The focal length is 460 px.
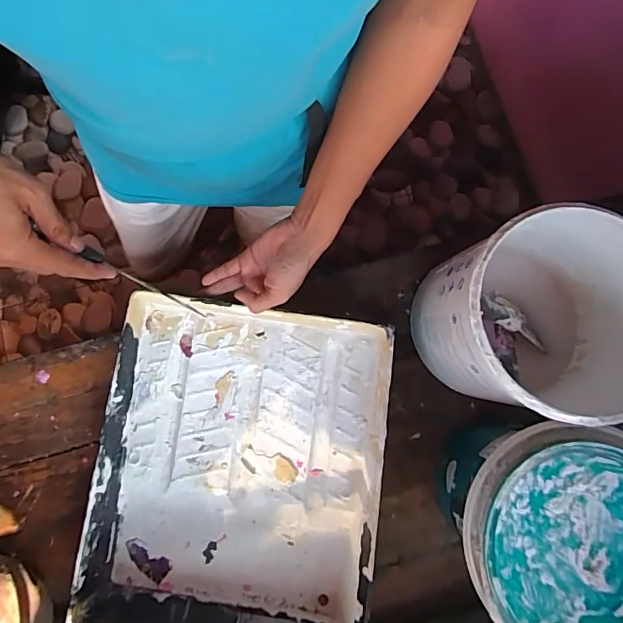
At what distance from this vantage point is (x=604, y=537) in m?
0.380

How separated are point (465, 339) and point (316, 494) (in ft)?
0.784

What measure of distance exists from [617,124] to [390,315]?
3.061ft

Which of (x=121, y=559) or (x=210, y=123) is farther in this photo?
(x=121, y=559)

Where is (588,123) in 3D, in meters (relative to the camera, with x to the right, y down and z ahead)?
(0.683, -0.473, 1.186)

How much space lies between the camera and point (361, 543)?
49.9cm

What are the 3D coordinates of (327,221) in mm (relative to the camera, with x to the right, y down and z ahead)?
(14, -87, 436)

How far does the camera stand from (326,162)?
0.419 meters

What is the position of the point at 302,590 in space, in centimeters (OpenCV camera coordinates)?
(-1.3, 30.3, 53.8)

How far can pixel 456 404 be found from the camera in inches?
22.42

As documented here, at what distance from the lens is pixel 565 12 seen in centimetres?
120.9

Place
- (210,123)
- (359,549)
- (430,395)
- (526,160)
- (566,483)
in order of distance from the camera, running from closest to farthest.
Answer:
(210,123)
(566,483)
(359,549)
(430,395)
(526,160)

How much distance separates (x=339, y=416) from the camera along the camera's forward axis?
0.526 m

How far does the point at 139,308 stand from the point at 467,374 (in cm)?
35.0

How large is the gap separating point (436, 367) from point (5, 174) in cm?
45.2

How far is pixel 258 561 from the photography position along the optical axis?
53.3cm

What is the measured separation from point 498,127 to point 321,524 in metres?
1.306

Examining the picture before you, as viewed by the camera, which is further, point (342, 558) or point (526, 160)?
point (526, 160)

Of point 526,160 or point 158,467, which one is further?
point 526,160

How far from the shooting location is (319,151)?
42.3 centimetres

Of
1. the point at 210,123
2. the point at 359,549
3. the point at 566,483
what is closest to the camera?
the point at 210,123

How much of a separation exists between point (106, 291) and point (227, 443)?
888mm

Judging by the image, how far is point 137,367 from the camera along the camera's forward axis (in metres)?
0.515
